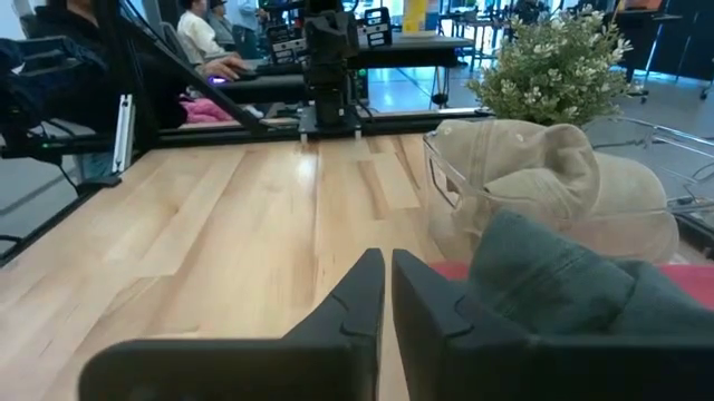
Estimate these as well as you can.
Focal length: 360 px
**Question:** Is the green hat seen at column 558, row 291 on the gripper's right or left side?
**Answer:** Right.

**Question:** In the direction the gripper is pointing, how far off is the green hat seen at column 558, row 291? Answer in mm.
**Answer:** 47 millimetres.

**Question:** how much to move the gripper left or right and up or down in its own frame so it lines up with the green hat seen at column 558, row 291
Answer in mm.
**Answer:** 84 millimetres right, 43 millimetres down.

